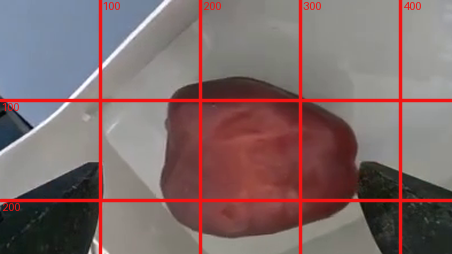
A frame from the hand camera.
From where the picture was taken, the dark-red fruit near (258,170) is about 0.122 m away.
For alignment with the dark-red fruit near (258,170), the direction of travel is right.
